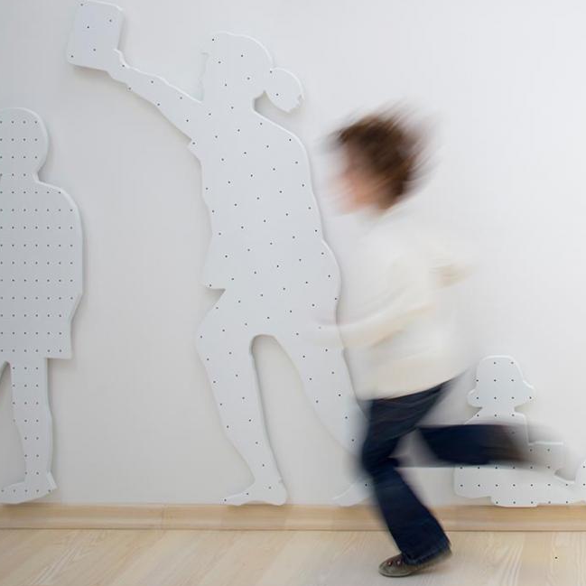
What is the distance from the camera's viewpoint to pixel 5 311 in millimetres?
2361

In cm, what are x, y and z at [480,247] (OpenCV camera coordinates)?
(40, -10, 219)

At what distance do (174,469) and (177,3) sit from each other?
1.05 metres

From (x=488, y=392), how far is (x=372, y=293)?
33cm

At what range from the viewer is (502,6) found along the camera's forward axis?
2.16 m

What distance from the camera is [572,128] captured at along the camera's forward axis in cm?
216

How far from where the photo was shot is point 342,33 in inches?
86.5

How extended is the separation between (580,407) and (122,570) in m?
1.03

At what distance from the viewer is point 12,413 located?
93.6 inches

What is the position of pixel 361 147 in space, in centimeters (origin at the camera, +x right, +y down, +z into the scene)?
(13, -28, 199)

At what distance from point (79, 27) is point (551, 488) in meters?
1.44

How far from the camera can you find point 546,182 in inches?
85.7

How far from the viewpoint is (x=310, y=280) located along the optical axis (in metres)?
2.22

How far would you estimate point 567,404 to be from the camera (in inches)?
86.7

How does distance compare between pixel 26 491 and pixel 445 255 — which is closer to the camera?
pixel 445 255

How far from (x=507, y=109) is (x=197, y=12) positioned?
2.33 ft

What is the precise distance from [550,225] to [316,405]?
25.1 inches

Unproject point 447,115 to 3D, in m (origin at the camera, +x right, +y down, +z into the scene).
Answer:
(0.33, -0.38, 2.18)

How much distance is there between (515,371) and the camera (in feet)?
7.18
